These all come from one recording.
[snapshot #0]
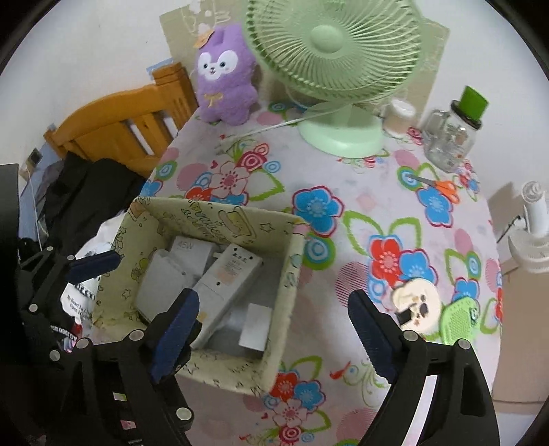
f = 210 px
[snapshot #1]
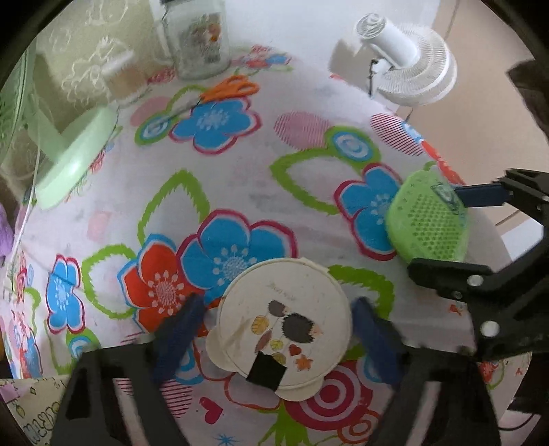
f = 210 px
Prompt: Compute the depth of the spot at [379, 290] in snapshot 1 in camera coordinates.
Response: ~0.118 m

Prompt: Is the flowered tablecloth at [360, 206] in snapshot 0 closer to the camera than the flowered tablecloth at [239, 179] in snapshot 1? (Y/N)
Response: N

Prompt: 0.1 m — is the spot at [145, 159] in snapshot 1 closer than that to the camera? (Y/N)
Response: N

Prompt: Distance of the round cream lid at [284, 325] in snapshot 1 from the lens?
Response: ~0.104 m

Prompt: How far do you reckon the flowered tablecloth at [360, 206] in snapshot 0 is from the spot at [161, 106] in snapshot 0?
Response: ~0.532 m

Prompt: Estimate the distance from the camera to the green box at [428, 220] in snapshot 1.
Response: ~0.117 m

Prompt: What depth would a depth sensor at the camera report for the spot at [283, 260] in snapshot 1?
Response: ~0.116 m

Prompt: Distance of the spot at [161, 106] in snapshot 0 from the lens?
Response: ~0.423 m

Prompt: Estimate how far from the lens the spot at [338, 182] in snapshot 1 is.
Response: ~0.144 m

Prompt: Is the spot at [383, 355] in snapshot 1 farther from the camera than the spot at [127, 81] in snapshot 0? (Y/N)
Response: N

